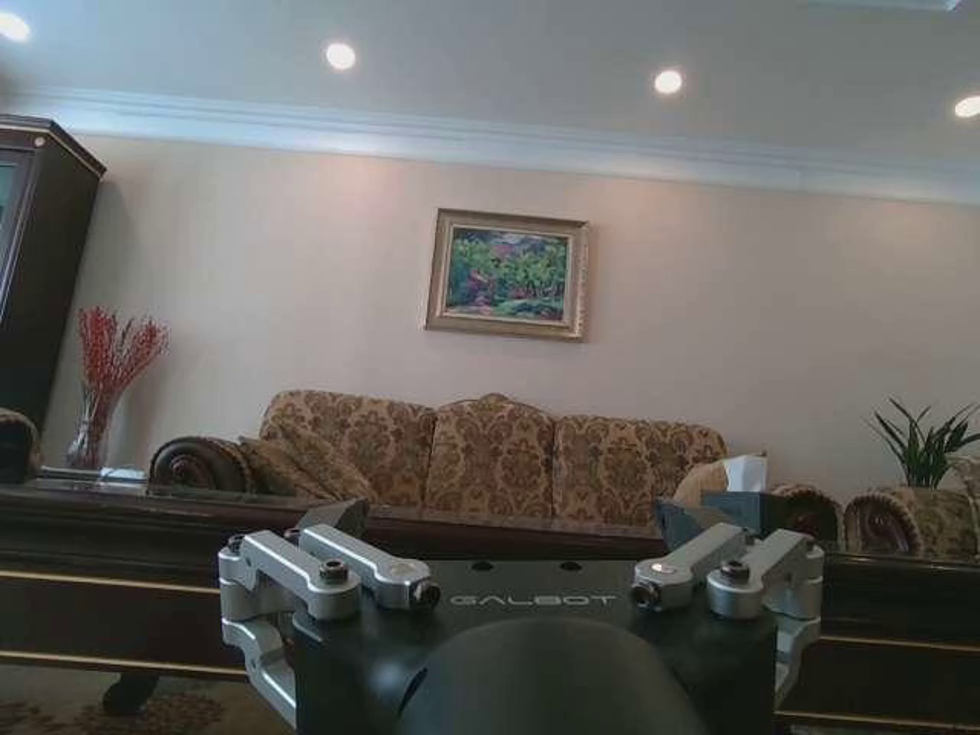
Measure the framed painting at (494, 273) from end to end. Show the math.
Actual span ≈ 78.4 cm
Edge pixels: (432, 268), (586, 281)
Span in the image = √((586 − 432)² + (281 − 268)²) = 155 px
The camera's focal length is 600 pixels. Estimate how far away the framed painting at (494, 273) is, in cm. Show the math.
Distance from the camera = focal length × actual span ÷ span in the image = 600 × 78.4 ÷ 155 = 303.5 cm
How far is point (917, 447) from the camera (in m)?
2.671
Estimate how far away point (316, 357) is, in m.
2.952
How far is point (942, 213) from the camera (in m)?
3.188
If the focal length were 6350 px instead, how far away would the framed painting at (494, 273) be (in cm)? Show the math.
Distance from the camera = focal length × actual span ÷ span in the image = 6350 × 78.4 ÷ 155 = 3211.9 cm
